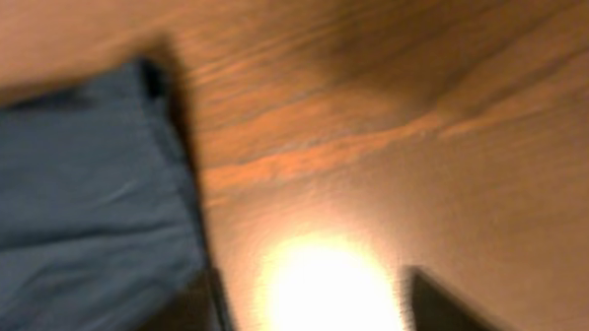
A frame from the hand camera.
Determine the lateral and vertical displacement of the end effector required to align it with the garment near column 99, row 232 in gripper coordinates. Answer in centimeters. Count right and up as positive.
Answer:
(-15, -6)
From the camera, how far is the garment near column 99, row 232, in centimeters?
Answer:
23
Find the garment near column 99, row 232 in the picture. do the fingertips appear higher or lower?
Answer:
lower
